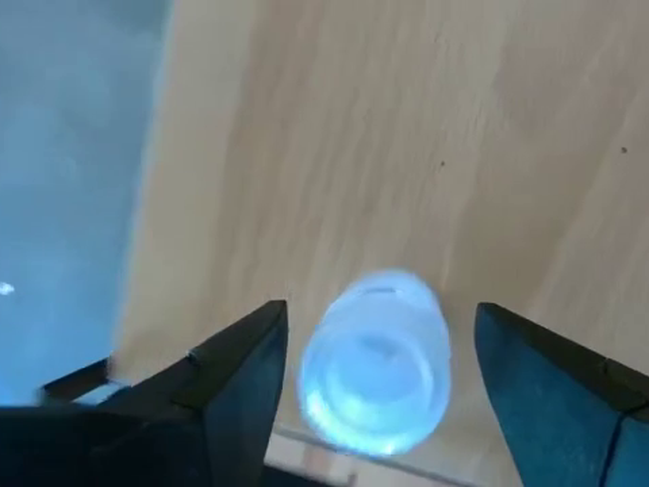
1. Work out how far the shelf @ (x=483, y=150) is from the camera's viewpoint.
Maybe 5.5in.
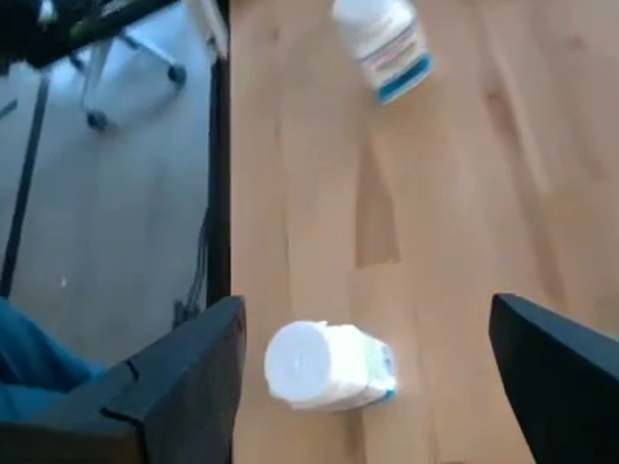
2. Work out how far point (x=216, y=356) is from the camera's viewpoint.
Maybe 3.3in.
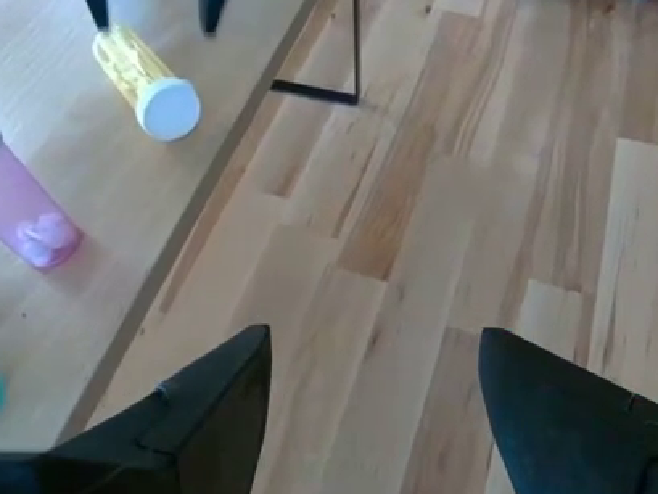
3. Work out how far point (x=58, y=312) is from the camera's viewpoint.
Maybe 7.6in.
